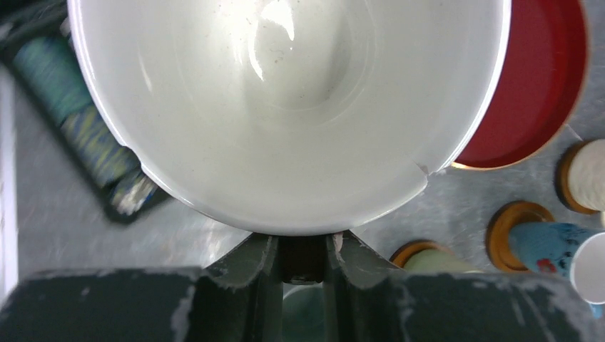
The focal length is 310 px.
What's the length of the vector from the spot at pixel (x=529, y=256) to the spot at pixel (x=237, y=270)? Give it in centimetres. Round it.
45 cm.
How much more distant than the spot at pixel (x=377, y=132) is the spot at pixel (x=529, y=256)? Give it in centimetres. Round it.
26 cm.
Do you think the spot at pixel (x=237, y=270) or the spot at pixel (x=504, y=102) is closer to the camera?
The spot at pixel (x=237, y=270).
Is the distance from the camera to the spot at pixel (x=77, y=201) greater than the distance to the spot at pixel (x=199, y=33)?
Yes.
For this image, determine the depth of the spot at pixel (x=104, y=263). Give it in centimetres. Round it.
36 cm.
What distance is there between the spot at pixel (x=504, y=102) and the spot at pixel (x=77, y=201)? Give it in centimetres. Round it.
55 cm.
